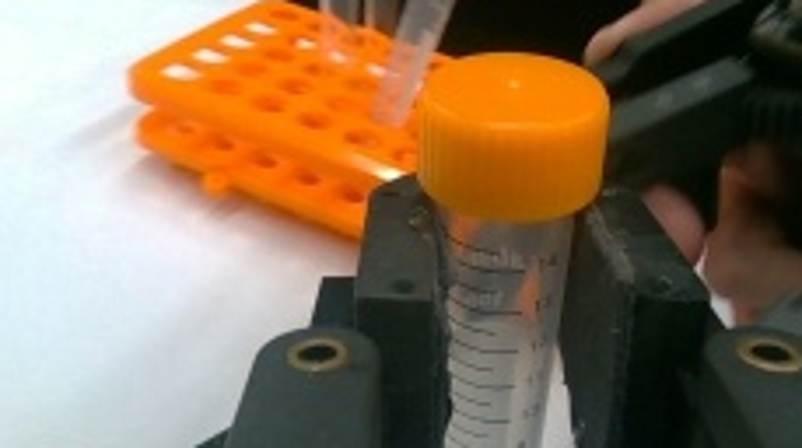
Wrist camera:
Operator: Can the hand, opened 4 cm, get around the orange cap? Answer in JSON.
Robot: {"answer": true}
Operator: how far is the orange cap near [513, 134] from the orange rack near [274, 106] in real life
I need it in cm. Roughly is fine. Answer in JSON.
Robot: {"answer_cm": 26}
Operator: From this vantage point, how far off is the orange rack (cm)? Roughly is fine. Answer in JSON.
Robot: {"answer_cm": 33}
